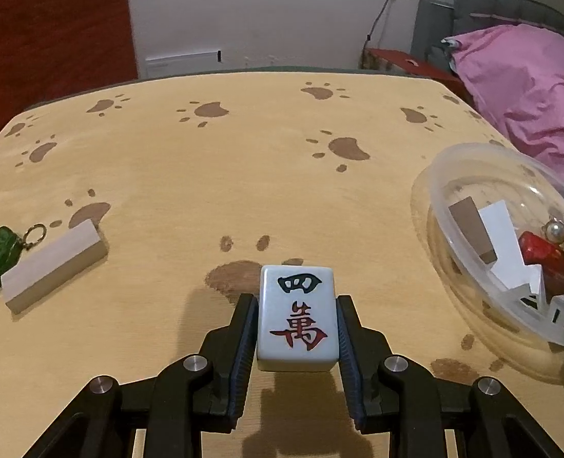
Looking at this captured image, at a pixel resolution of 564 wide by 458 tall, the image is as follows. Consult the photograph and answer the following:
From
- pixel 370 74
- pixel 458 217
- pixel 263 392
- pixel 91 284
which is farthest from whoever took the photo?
pixel 370 74

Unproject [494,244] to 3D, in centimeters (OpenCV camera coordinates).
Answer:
(15.2, 1.2, 19.1)

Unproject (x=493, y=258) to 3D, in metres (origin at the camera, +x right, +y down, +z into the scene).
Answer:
(0.144, 0.021, 0.181)

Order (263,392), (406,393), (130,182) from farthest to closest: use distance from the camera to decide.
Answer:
(130,182)
(263,392)
(406,393)

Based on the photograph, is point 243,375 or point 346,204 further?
point 346,204

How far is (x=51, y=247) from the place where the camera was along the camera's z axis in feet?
0.602

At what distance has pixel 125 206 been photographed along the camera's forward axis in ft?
0.771

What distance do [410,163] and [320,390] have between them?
0.758 feet

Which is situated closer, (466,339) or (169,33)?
(466,339)

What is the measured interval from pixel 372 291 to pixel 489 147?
0.211m

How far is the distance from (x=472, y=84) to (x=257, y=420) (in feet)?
5.108

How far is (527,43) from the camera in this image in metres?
0.975

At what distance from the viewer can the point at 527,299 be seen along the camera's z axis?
0.162 m

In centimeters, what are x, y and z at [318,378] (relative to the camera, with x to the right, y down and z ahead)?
(1.9, 7.8, 15.3)

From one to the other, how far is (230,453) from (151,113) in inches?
14.08

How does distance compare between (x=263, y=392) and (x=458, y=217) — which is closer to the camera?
(x=263, y=392)

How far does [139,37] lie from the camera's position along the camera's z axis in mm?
1284

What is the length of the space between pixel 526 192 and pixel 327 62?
1538 mm

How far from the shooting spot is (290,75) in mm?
435

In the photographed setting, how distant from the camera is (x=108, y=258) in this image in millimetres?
199

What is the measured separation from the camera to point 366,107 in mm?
372

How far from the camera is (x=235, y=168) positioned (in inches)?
10.64

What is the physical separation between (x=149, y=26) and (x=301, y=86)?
1.374 meters
